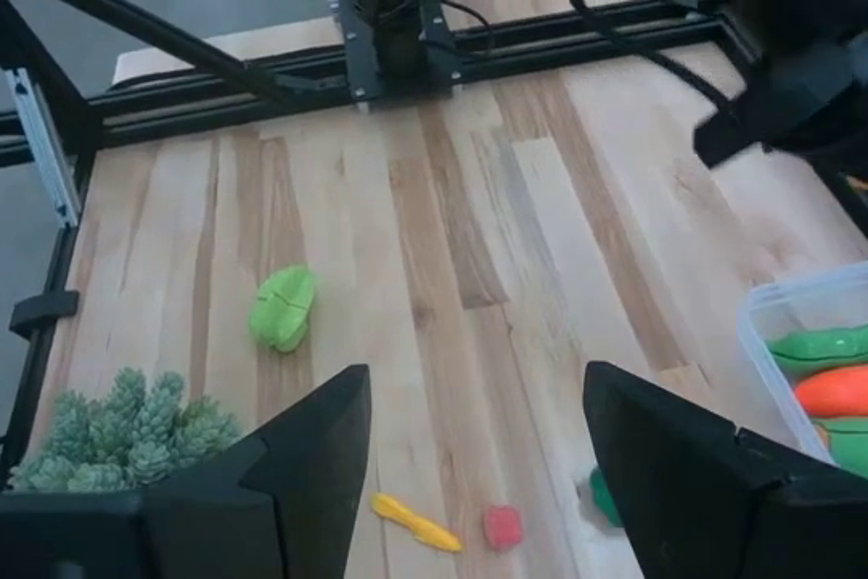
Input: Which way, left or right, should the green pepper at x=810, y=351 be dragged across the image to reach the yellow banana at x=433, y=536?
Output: left
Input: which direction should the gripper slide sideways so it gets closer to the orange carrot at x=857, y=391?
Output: right
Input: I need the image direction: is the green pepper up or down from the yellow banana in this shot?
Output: up
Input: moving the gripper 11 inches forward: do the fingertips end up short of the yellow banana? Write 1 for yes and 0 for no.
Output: 0
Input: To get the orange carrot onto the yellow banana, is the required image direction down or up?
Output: down
